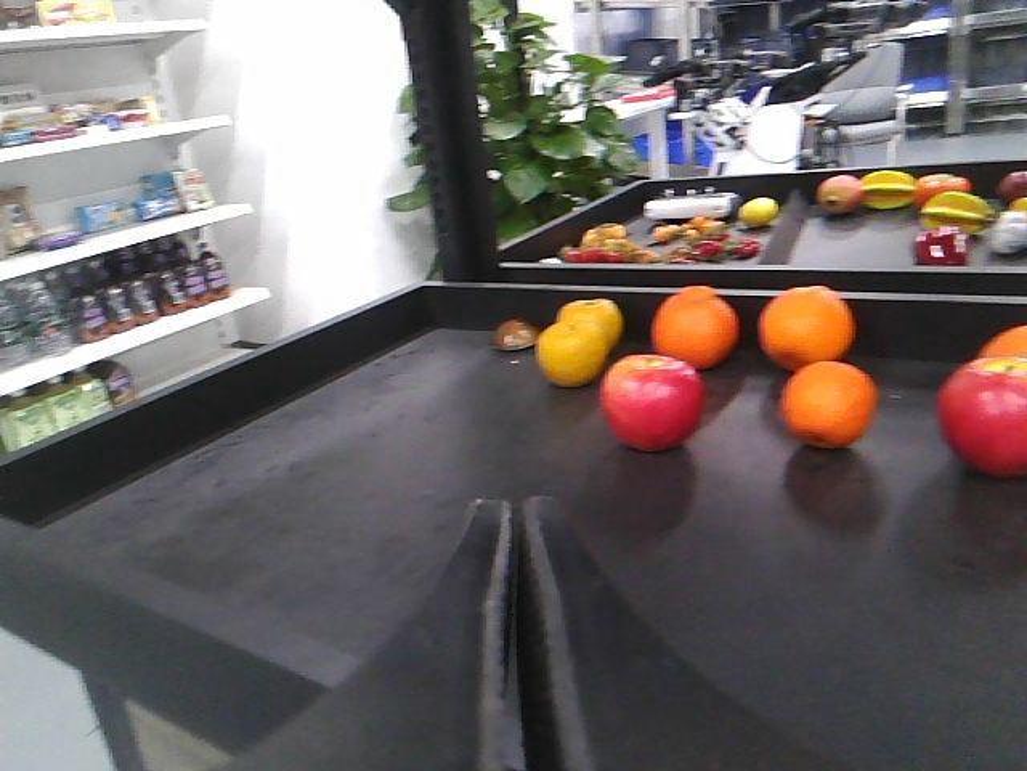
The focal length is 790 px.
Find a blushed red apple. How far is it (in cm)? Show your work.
Pixel: (650, 392)
Endpoints: (600, 402), (702, 402)
Size in the image = 702 − 600 = 102 px
True size ≈ 9.3 cm
Depth = focal length × true size ÷ size in the image = 790 × 9.3 ÷ 102 = 72.0 cm
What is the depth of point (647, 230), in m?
1.680
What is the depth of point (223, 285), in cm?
274.9
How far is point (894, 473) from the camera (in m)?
0.671
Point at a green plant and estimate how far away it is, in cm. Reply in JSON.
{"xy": [557, 148], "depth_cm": 250.8}
